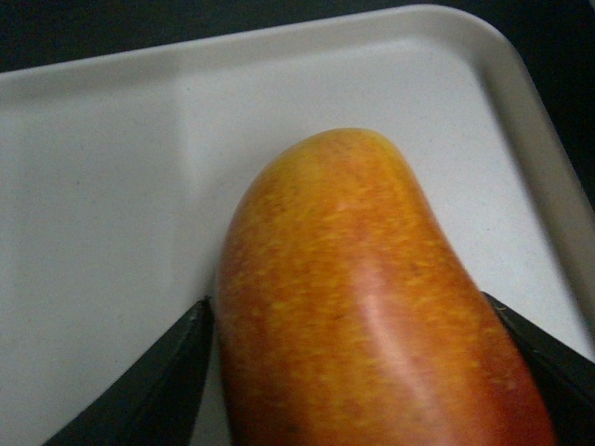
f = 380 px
From the viewpoint, pixel x=198, y=363 is farther than pixel x=398, y=282 by approximately 0.8 inches.
As the crow flies, pixel x=63, y=150 to pixel x=398, y=282 is 5.0 inches.
The 3D distance between pixel x=269, y=323 and pixel x=20, y=208 comes to 4.4 inches.
